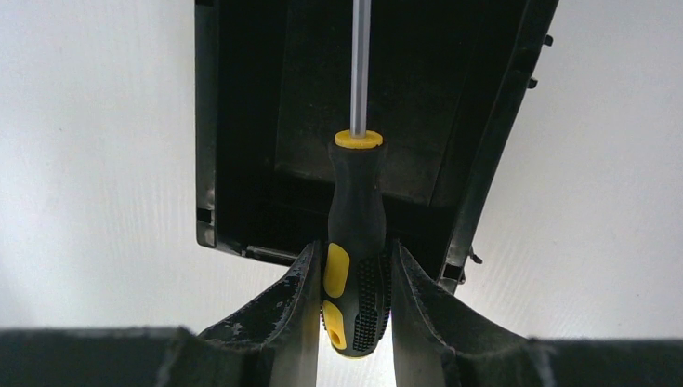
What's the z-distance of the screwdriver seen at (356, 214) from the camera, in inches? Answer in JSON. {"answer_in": 5.0}
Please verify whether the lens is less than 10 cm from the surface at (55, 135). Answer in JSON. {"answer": false}
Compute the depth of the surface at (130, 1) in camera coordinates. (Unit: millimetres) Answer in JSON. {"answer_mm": 226}
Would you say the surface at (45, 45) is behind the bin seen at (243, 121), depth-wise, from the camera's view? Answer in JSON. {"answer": true}
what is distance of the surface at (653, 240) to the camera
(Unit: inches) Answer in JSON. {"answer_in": 8.9}
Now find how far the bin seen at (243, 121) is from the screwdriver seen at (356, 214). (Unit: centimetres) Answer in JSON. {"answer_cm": 8.7}
